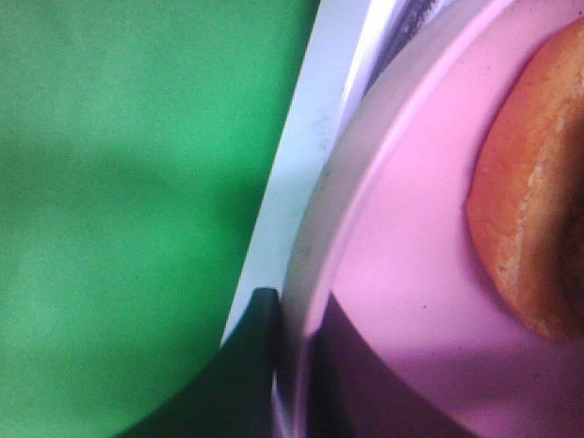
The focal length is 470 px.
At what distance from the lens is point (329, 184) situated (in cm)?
9.8

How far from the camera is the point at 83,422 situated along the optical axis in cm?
16.6

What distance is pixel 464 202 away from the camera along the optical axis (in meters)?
0.143

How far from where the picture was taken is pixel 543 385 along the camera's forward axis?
6.72 inches

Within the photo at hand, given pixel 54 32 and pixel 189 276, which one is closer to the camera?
pixel 54 32

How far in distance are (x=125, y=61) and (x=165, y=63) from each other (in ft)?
0.039

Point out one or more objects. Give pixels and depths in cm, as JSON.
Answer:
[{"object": "pink plate", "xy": [404, 235], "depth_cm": 13.2}]

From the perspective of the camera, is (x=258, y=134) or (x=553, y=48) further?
(x=258, y=134)

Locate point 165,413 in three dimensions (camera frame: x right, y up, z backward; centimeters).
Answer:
(-1.7, -2.6, -6.6)

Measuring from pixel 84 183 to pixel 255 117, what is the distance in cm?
6.0

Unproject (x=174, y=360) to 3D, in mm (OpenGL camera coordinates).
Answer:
(-43, -52, -178)

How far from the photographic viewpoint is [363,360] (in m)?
0.085

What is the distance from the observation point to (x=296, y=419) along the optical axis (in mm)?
96

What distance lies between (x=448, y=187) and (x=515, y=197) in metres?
0.018

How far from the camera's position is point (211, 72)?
0.154 meters

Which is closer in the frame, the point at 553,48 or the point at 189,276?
the point at 553,48

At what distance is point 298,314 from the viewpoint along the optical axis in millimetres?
97
